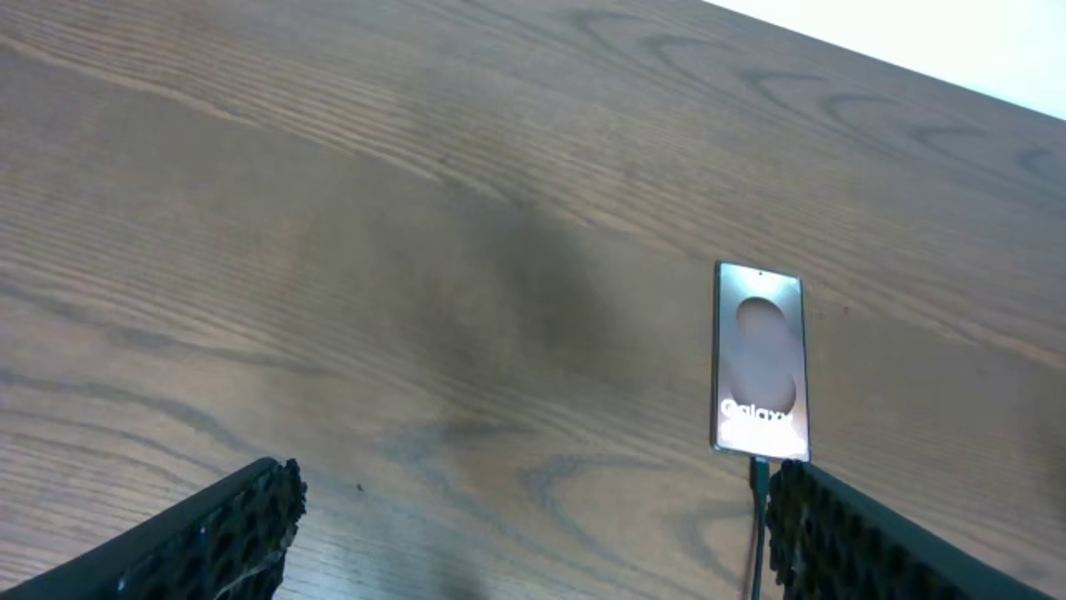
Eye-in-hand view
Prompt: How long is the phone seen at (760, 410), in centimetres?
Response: 15.8

